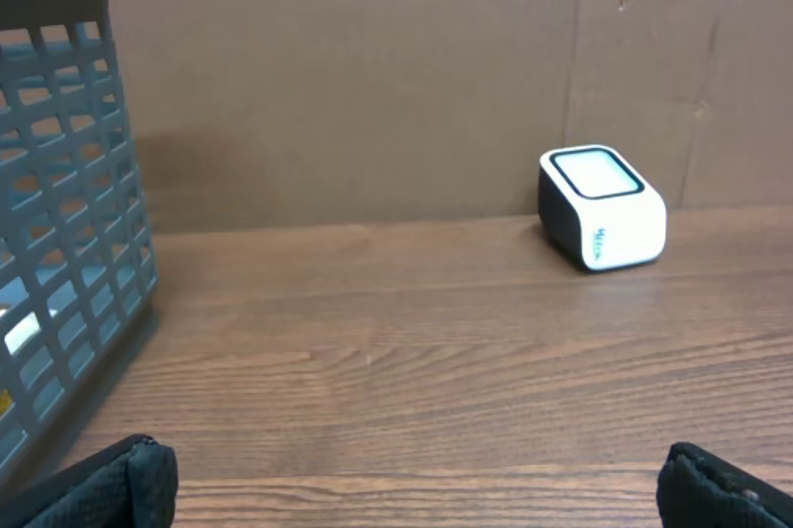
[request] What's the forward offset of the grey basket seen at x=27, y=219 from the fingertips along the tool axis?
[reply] Close to 0.186 m.
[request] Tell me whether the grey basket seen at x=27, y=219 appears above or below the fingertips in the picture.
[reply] In the picture, the grey basket seen at x=27, y=219 is above the fingertips.
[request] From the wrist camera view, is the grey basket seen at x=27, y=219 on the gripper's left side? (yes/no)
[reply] yes
